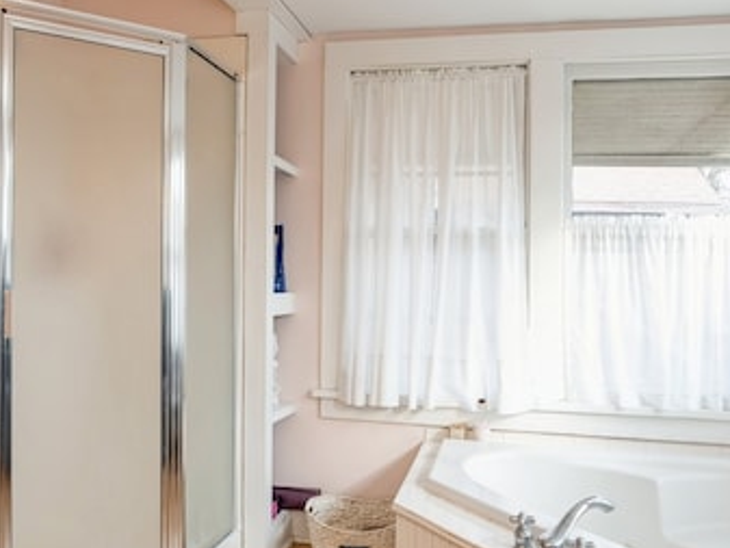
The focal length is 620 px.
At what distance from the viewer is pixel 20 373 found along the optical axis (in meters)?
1.78

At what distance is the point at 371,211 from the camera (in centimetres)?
263

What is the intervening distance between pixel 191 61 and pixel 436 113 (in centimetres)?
101

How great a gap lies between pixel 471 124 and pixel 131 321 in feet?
5.00

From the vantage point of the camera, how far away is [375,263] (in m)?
2.61

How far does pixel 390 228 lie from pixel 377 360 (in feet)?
1.82

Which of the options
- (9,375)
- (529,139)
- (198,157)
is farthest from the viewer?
(529,139)

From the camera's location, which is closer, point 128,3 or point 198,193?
point 198,193

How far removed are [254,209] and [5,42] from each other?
3.10 ft

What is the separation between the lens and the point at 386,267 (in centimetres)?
257

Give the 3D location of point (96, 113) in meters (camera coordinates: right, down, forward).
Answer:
(-0.80, -0.48, 1.89)

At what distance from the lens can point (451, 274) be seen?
8.28ft

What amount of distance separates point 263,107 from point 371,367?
44.5 inches

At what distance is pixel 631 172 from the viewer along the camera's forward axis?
2.52m

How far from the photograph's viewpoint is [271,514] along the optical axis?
247 cm

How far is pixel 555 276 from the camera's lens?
2.48 metres

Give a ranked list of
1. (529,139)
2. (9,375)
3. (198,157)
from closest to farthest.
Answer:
(9,375), (198,157), (529,139)

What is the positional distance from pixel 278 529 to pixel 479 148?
178 cm

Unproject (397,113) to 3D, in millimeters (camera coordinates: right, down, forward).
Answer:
(143, -670, 2608)

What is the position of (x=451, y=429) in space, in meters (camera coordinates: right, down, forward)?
(0.36, 0.65, 2.52)

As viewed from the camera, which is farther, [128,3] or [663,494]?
[128,3]

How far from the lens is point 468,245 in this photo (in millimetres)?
2527
